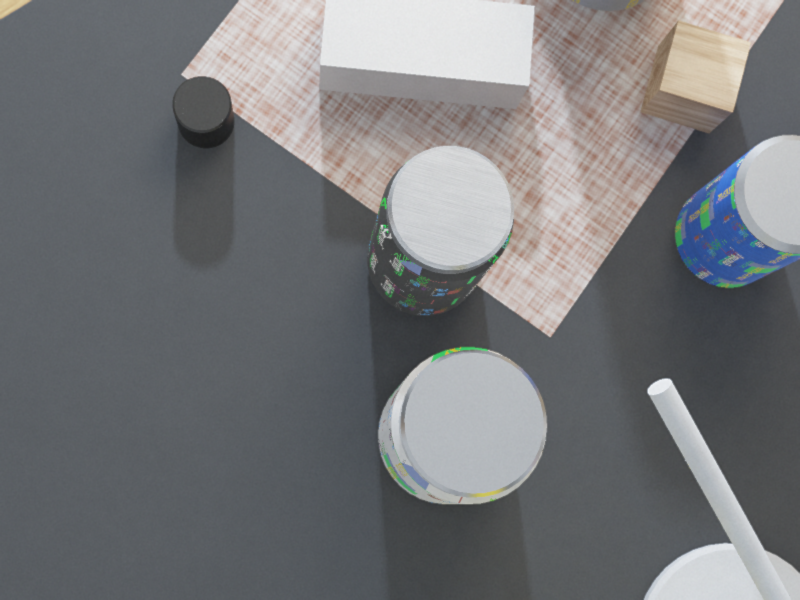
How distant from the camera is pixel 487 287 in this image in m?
0.81

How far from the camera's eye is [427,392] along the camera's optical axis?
0.66m

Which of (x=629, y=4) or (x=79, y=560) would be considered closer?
(x=79, y=560)

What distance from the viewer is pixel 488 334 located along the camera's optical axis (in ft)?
2.66

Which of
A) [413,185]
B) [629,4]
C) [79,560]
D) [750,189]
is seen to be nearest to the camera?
[413,185]

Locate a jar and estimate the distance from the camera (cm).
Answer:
(439, 229), 66.1 cm

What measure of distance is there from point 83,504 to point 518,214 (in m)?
0.32

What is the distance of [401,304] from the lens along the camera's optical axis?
0.78m

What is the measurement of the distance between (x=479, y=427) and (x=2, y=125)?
0.36 m

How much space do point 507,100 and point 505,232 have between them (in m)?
0.18

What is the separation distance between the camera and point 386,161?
32.32 inches

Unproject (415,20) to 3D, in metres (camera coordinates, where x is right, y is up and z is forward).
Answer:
(0.009, 0.167, 0.786)

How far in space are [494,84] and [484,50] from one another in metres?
0.02

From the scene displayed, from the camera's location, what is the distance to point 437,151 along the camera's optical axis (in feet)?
2.19

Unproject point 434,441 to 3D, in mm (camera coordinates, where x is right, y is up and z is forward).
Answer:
(17, -71, 660)

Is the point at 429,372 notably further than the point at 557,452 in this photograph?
No

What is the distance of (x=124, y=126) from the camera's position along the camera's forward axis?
812 mm

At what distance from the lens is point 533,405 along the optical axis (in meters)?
0.67
